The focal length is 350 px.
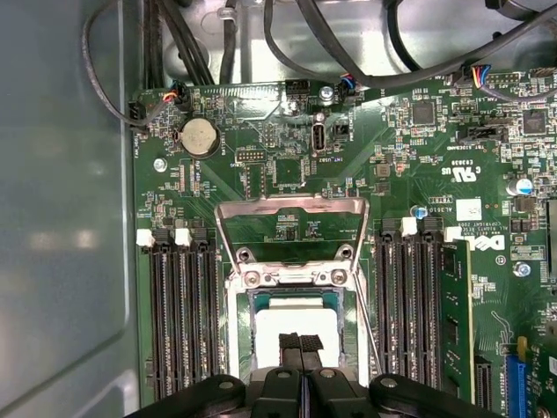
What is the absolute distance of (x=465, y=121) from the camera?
187 mm

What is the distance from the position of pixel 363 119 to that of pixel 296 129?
3.7cm

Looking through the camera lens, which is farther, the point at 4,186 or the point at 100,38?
the point at 100,38

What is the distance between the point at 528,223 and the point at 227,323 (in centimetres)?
17.0

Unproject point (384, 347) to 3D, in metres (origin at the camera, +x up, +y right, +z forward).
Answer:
(-0.075, 0.057, 0.186)

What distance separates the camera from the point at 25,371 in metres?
0.119

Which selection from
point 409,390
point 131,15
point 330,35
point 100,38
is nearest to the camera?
point 409,390

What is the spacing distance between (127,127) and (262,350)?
143 millimetres

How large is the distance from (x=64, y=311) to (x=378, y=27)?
21.8 cm

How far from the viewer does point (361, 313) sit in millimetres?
187

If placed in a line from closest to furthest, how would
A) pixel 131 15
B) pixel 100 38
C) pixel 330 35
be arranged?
pixel 330 35, pixel 100 38, pixel 131 15

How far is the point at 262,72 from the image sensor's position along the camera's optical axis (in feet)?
0.684

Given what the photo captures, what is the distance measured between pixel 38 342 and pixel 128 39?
16.4 cm

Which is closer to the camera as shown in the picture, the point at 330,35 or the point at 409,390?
the point at 409,390

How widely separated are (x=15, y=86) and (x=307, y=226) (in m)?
0.139

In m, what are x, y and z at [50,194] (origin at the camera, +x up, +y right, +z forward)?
(0.006, -0.090, 0.136)

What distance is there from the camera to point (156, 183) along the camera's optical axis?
19.7 cm

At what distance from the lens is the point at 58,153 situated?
0.466ft

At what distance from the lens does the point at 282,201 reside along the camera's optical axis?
7.44 inches

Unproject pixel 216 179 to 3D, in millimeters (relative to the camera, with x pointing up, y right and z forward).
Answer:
(16, -34, 195)

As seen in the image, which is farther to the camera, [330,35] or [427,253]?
[427,253]

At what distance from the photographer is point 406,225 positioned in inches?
6.72

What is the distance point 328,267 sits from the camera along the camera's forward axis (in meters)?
0.181
